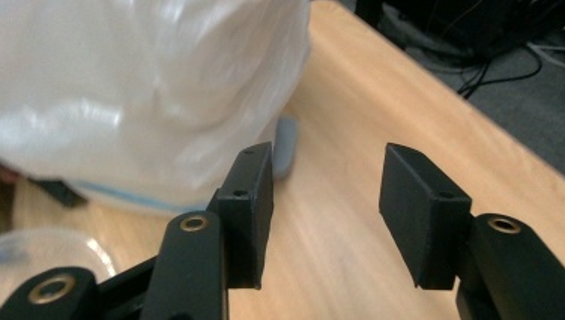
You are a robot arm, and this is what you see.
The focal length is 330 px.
The 3D distance between point x=489, y=242 and point x=50, y=98 comes to 16.3 cm.
The depth of point x=438, y=12 is 129.9 cm.
Depth-wise, of point x=489, y=242 and point x=284, y=271, the nearer is point x=489, y=242.
